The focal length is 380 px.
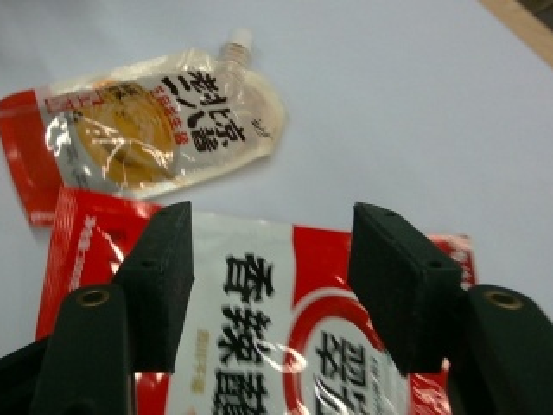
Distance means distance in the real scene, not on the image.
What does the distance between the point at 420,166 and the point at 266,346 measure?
16.1 cm

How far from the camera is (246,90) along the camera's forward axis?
0.799 feet

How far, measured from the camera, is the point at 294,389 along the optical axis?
0.585 ft

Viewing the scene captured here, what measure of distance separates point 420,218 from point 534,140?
0.436 ft

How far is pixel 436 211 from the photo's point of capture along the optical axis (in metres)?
0.25

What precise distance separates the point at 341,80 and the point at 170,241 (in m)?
0.23

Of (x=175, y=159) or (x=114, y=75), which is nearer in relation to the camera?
(x=175, y=159)

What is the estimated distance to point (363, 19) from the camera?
1.046 ft

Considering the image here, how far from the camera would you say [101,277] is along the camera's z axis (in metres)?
0.16

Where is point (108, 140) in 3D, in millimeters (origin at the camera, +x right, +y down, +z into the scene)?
(-90, -36, 192)

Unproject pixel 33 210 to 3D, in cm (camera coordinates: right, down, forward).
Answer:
(-12.1, 0.1, 17.5)

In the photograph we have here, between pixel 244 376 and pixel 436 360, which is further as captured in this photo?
pixel 244 376

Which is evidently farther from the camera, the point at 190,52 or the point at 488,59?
the point at 488,59

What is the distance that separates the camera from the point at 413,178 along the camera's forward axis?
258mm

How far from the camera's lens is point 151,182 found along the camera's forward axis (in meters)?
0.20

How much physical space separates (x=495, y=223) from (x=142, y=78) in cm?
24.6

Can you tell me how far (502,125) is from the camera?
302mm
